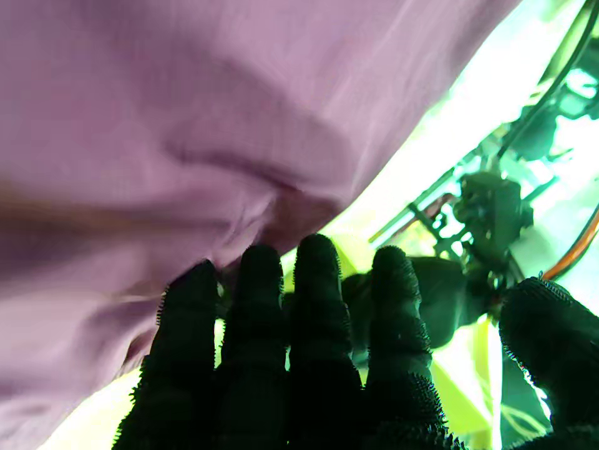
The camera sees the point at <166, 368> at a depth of 8.6 cm.
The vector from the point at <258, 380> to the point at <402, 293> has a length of 5.4 cm.
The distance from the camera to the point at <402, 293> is 11.0 cm.
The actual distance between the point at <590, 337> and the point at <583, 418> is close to 1.8 cm.
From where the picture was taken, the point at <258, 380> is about 8.3 cm away.
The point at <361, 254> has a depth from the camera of 45.1 cm.
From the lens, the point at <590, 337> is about 7.1 cm away.
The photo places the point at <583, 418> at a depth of 6.3 cm.
